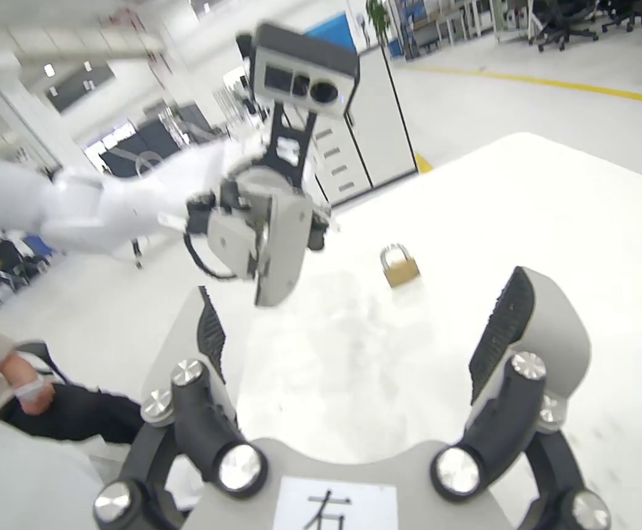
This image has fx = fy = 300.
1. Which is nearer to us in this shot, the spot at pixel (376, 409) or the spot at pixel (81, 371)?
the spot at pixel (376, 409)
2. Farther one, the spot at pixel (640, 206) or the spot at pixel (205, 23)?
the spot at pixel (205, 23)
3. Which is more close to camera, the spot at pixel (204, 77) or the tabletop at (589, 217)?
the tabletop at (589, 217)
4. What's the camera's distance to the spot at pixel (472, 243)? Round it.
around 38 cm
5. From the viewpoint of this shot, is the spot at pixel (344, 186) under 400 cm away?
yes
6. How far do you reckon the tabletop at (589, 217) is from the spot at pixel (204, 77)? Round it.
around 656 cm
